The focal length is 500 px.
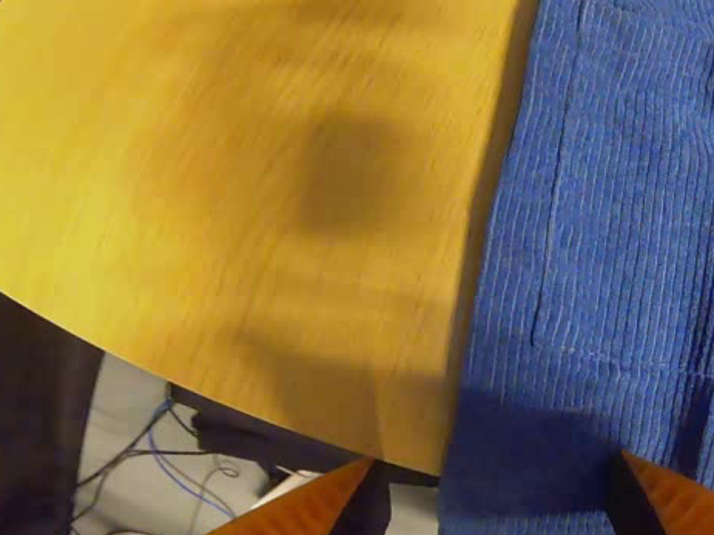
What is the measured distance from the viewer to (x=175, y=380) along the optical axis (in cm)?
17.2

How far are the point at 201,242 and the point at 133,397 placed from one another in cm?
108.3

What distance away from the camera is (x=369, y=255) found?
15.6 cm

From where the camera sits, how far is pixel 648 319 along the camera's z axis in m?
0.122

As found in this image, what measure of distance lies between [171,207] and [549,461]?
0.540ft

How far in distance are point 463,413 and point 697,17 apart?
7.29 inches

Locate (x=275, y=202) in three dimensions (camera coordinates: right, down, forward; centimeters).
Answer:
(-2.9, -2.5, 16.7)

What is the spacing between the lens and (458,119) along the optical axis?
15.4cm

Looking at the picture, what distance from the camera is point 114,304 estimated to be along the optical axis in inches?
7.20

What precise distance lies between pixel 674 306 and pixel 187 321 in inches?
6.38

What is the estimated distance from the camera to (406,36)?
0.536 ft

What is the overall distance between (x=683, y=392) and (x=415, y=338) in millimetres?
84

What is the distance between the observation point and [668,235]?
0.123 meters

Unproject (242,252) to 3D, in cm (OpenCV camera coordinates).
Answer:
(-4.0, -0.6, 16.8)

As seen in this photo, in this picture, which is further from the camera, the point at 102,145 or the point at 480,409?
the point at 102,145

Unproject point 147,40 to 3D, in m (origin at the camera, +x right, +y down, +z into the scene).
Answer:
(-0.110, -0.121, 0.201)

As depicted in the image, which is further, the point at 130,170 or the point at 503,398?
the point at 130,170

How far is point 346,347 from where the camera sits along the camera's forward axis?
15.4cm

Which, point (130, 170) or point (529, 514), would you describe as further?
point (130, 170)

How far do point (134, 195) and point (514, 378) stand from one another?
0.162 metres

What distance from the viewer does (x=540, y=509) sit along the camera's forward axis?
0.415 ft
